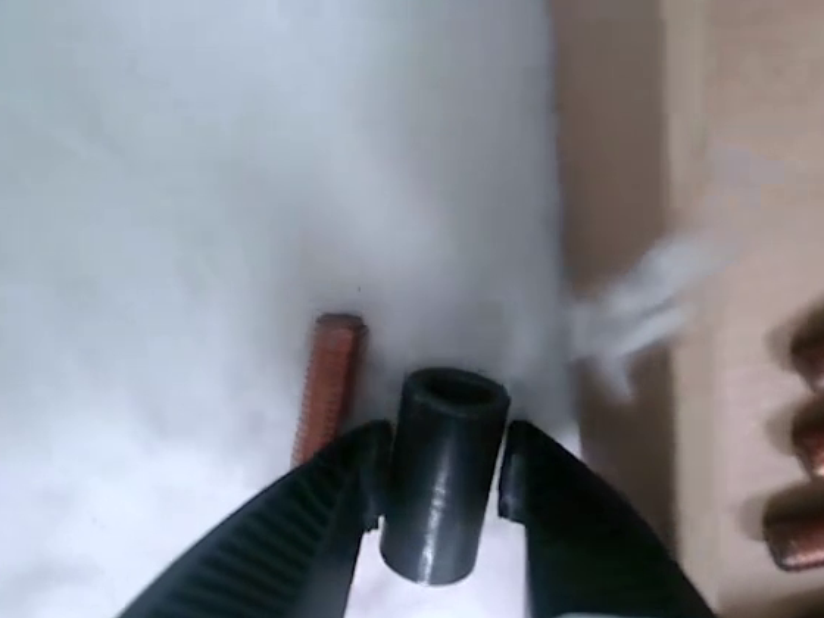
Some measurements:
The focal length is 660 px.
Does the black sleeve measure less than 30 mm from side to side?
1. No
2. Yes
2
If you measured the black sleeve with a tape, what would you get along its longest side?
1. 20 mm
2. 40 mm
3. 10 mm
2
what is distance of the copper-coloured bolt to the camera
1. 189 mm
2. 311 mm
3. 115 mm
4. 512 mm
3
